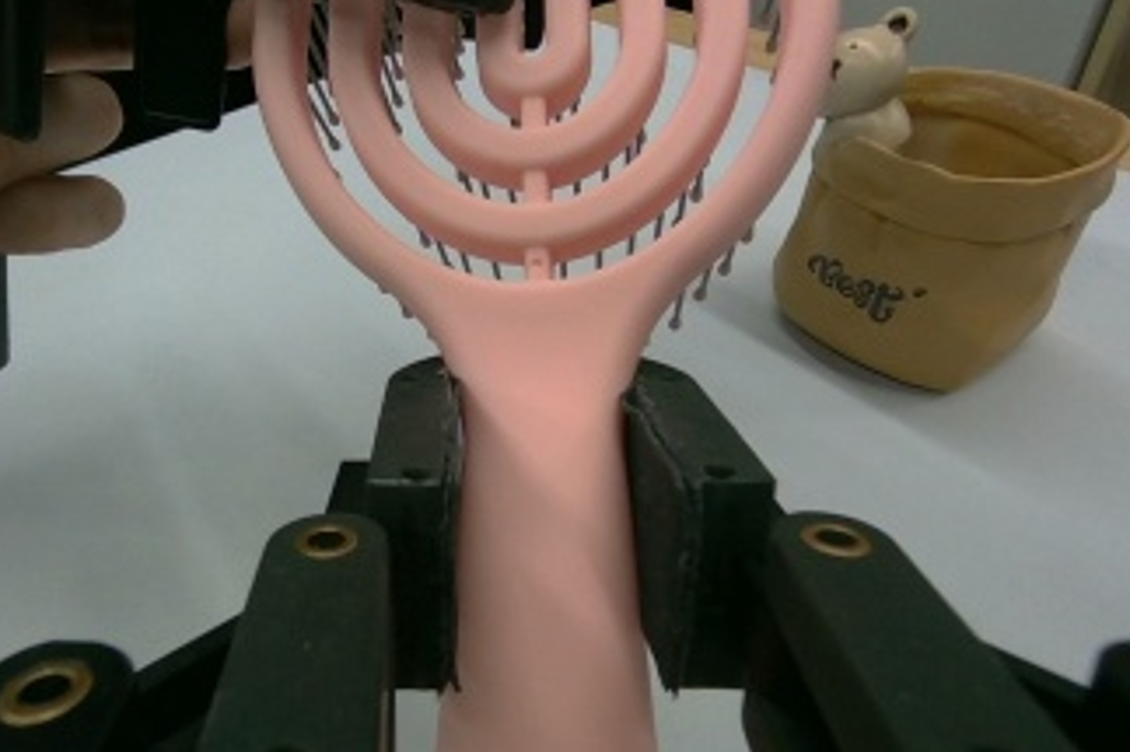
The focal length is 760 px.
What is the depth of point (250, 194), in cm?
42.3
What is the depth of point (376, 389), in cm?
28.6
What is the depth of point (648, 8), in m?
0.10
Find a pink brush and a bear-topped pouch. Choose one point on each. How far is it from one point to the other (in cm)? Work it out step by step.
Pink brush: at (544, 323), depth ≈ 9.8 cm
Bear-topped pouch: at (939, 225), depth ≈ 21.0 cm
Difference in the image plane ≈ 12.6 cm
Depth difference = 21.0 − 9.8 = 11.2 cm
Total distance = √(difference in the image plane² + depth difference²) = √(12.6² + 11.2²) = 16.9 cm
